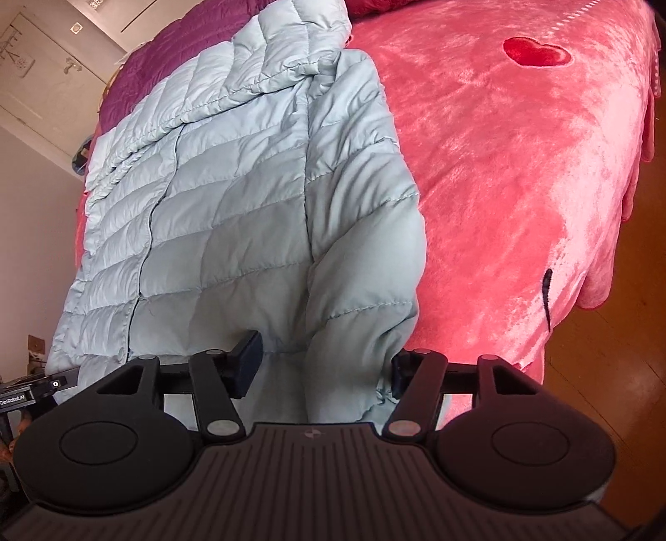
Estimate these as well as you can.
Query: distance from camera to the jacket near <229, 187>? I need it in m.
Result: Around 0.223 meters
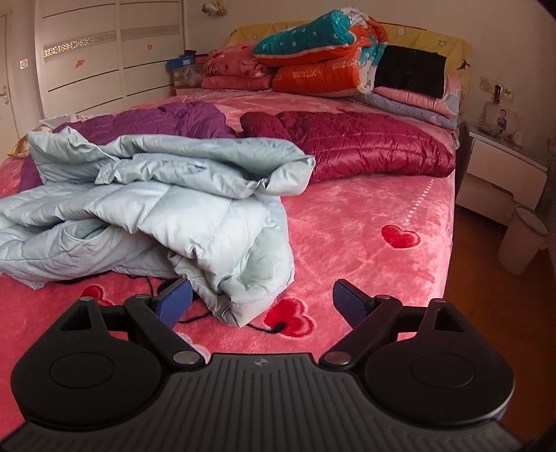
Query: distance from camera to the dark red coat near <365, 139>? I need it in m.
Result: Around 0.398 meters
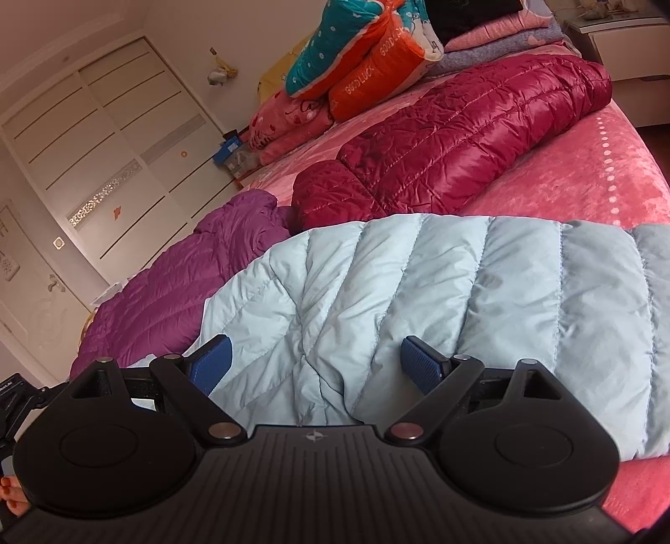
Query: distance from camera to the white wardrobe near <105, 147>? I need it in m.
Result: Around 1.750 meters
